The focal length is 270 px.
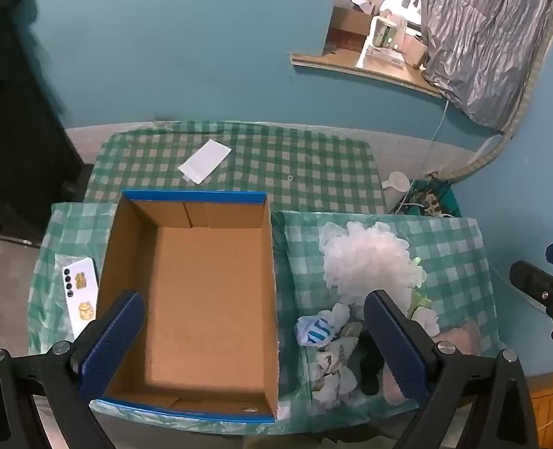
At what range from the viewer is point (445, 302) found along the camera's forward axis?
17.71 inches

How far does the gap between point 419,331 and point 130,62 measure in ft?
3.297

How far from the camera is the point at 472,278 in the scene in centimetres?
48.1

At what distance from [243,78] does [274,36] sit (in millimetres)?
198

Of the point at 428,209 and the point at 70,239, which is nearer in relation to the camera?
the point at 70,239

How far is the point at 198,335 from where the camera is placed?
37.3 cm

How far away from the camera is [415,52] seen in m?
0.792

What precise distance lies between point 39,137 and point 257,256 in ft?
3.405

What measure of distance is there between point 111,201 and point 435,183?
1638 millimetres

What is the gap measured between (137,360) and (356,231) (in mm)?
393

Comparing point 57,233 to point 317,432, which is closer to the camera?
point 317,432

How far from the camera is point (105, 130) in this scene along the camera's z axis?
943 mm

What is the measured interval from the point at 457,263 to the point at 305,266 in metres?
0.365

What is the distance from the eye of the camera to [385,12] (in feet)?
2.606

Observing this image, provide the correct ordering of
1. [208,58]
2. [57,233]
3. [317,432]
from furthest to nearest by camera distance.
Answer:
[208,58]
[57,233]
[317,432]

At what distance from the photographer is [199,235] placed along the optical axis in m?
0.451

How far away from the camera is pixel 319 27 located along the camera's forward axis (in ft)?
2.095

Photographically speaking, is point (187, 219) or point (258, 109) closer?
point (187, 219)

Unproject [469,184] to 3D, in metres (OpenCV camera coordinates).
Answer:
(1.120, -0.211, 1.218)

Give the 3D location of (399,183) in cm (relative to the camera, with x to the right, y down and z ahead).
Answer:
(59.8, -18.9, 117.3)

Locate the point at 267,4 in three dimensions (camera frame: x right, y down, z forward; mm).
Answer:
(-8, -625, 566)

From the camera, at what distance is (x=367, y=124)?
102.5 centimetres

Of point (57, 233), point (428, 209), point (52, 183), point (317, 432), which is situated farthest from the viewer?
point (428, 209)
